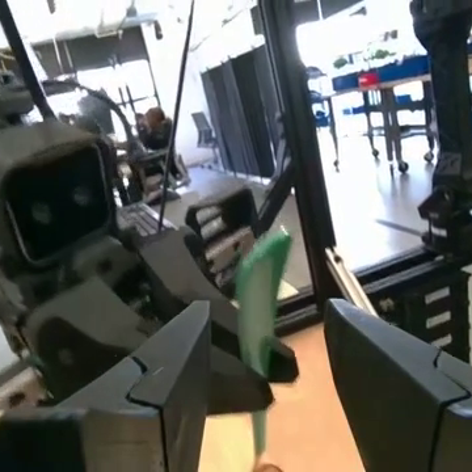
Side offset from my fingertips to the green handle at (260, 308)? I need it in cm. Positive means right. -0.1
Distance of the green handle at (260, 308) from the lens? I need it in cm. 11.0
